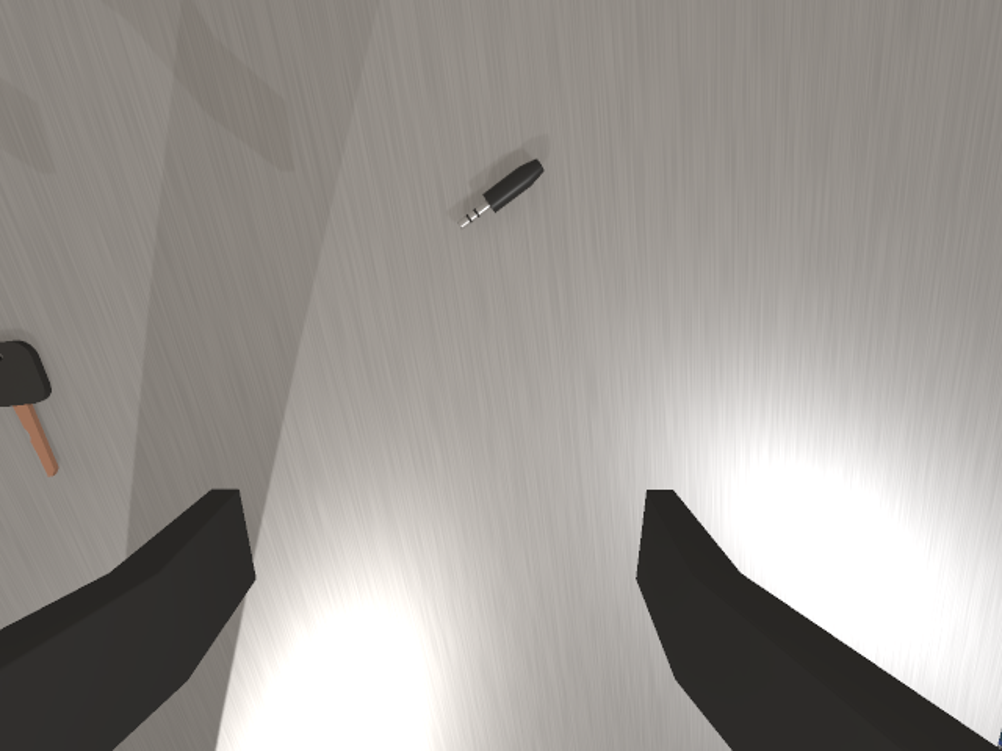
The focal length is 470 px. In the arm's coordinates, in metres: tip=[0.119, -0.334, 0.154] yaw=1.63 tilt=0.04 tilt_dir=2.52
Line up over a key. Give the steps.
Key: at (27, 391)
Going straight down, the gripper lands at: (466, 374)
Offset right in the picture ≈ -0.182 m
Offset up in the picture ≈ -0.006 m
Picture right, in the arm's axes = (cos(yaw), sin(yaw)) = (cos(1.63), sin(1.63)) = (-0.059, 0.998)
Picture up, in the arm's axes = (-sin(yaw), cos(yaw)) = (-0.998, -0.059)
Move = offset right × picture right + offset up × picture up = -0.182 × (-0.059, 0.998) + (-0.006) × (-0.998, -0.059) = (0.017, -0.181) m
Goal = tip + move = (0.119, -0.334) + (0.017, -0.181) = (0.136, -0.515) m
Length of the move = √(0.017² + (-0.181)²) = 0.182 m
Lined up before the move (within 0.02 m)? 0.182 ≥ 0.02, so no
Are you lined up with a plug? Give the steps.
Plug: at (506, 190)
Going straight down, the gripper lands at: (466, 374)
Offset right in the picture ≈ 0.016 m
Offset up in the picture ≈ 0.074 m
Picture right, in the arm's axes = (cos(yaw), sin(yaw)) = (cos(1.63), sin(1.63)) = (-0.059, 0.998)
Picture up, in the arm's axes = (-sin(yaw), cos(yaw)) = (-0.998, -0.059)
Move = offset right × picture right + offset up × picture up = 0.016 × (-0.059, 0.998) + 0.074 × (-0.998, -0.059) = (-0.075, 0.012) m
Goal = tip + move = (0.119, -0.334) + (-0.075, 0.012) = (0.044, -0.322) m
Length of the move = √((-0.075)² + 0.012²) = 0.076 m
Lined up (within 0.02 m)? 0.076 ≥ 0.02, so no
